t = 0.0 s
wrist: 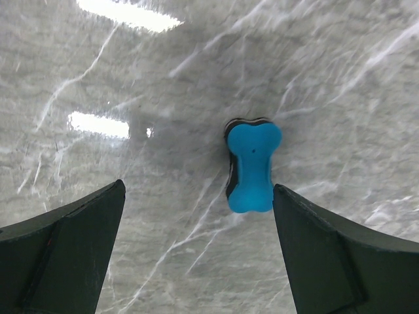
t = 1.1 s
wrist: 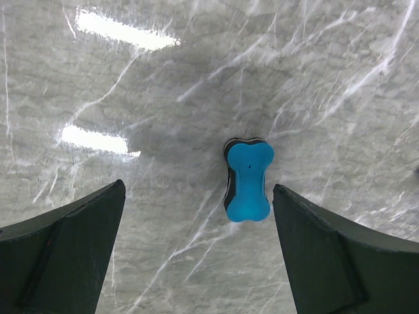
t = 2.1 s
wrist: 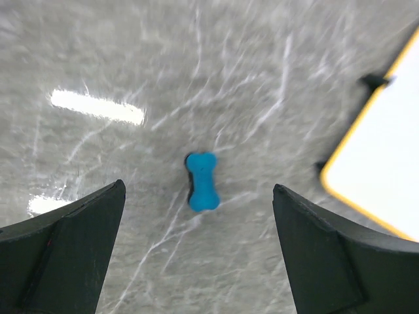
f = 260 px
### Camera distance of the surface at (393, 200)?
38.8 centimetres

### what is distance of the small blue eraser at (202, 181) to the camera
31.3 centimetres

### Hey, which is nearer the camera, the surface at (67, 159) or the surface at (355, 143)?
the surface at (67, 159)

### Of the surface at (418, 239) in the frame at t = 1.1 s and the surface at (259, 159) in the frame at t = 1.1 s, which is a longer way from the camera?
the surface at (418, 239) in the frame at t = 1.1 s

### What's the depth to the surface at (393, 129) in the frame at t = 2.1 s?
36.1 centimetres

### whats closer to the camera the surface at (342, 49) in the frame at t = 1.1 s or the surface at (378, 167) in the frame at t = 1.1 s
the surface at (342, 49) in the frame at t = 1.1 s

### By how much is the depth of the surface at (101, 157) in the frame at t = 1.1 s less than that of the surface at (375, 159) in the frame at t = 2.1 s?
16.3 centimetres

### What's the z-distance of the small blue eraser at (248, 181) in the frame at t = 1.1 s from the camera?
21.1 centimetres

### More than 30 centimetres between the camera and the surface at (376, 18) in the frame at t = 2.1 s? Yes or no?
yes

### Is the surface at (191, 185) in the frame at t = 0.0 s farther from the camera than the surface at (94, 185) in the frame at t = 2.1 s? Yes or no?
no

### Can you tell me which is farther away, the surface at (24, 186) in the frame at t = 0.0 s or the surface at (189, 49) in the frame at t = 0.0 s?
the surface at (24, 186) in the frame at t = 0.0 s

